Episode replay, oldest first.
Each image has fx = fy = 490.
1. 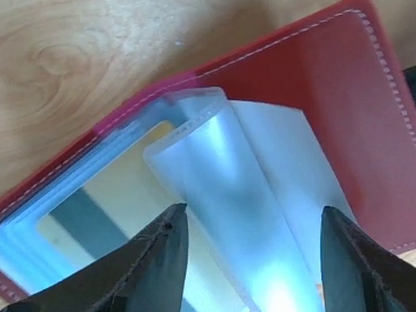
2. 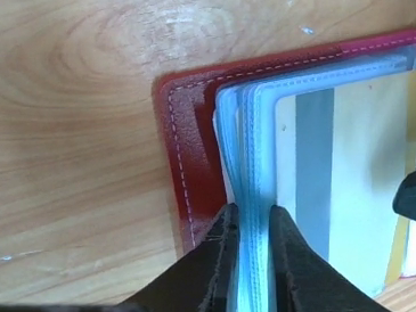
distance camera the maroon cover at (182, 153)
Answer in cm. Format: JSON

{"value_cm": 14.6}

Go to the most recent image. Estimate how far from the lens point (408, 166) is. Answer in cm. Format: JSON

{"value_cm": 16.2}

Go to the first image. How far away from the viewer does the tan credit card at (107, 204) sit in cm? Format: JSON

{"value_cm": 15.3}

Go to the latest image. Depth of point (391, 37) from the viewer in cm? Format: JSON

{"value_cm": 15.4}

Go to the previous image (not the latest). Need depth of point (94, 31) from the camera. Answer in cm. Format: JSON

{"value_cm": 16.0}

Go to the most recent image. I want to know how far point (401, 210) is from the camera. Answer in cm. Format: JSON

{"value_cm": 14.9}

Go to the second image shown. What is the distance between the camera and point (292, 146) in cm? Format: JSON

{"value_cm": 14.4}

